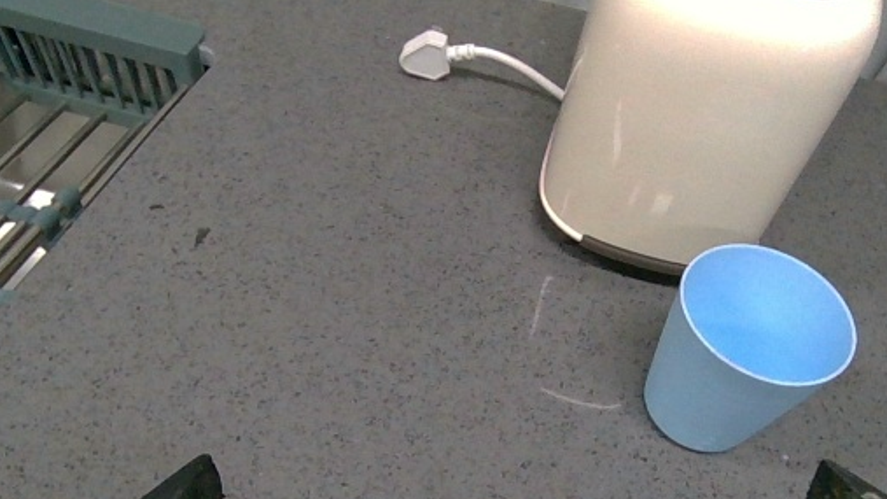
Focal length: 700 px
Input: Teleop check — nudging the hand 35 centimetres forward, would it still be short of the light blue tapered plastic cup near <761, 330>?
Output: no
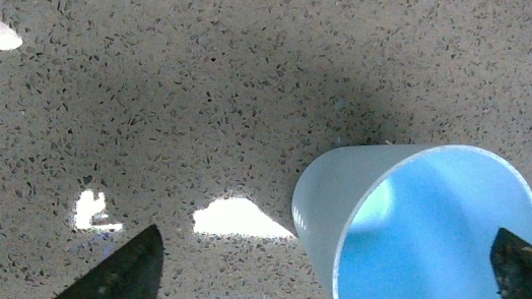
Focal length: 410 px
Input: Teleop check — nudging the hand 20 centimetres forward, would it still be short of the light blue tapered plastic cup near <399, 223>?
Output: no
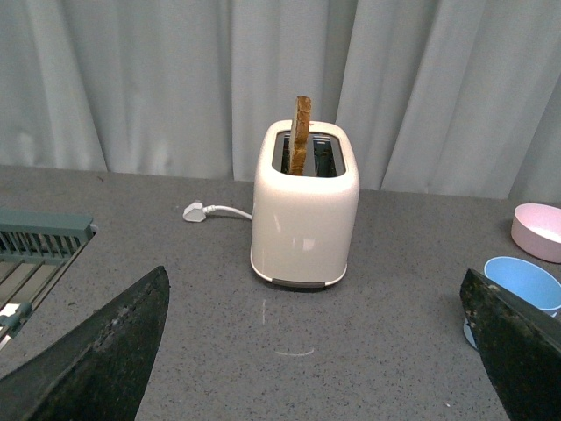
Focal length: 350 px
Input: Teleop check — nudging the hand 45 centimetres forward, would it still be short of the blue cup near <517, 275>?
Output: no
